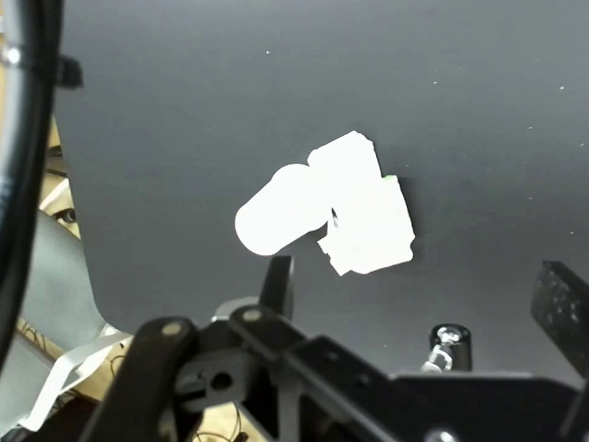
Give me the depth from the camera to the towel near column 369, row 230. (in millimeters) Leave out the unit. 542
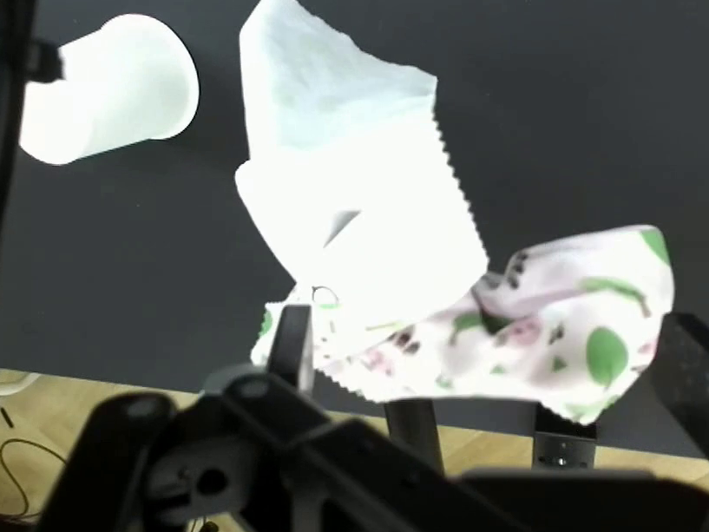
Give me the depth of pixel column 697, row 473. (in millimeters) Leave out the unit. 1229
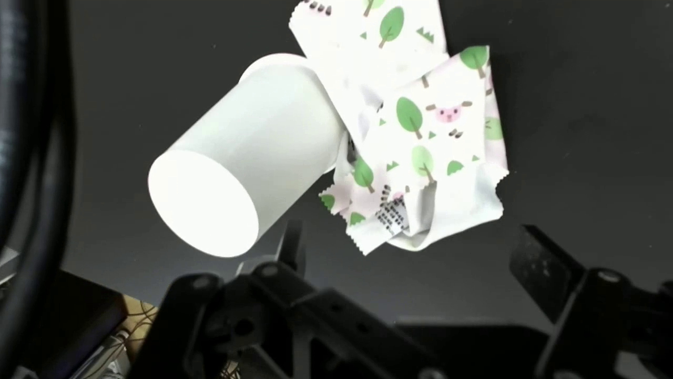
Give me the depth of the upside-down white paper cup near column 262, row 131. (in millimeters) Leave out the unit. 212
